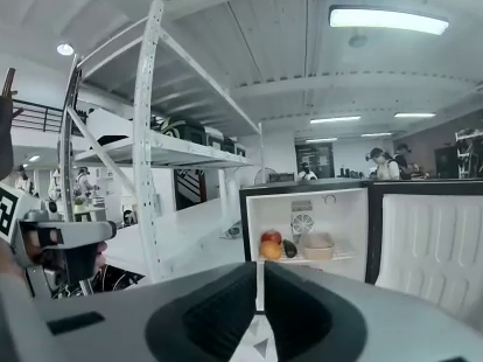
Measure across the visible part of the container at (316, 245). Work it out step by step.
Physical size ≈ 11.0 cm
Edges: (301, 246), (333, 246)
Size in pixels = 333 − 301 = 32 px
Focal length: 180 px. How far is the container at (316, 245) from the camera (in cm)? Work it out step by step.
Depth = focal length × physical size ÷ size in pixels = 180 × 11.0 ÷ 32 = 61.9 cm
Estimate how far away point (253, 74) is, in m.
2.574
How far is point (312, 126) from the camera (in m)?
4.837
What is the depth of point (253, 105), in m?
3.843
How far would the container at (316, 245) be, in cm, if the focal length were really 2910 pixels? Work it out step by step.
Depth = focal length × physical size ÷ size in pixels = 2910 × 11.0 ÷ 32 = 1000.3 cm
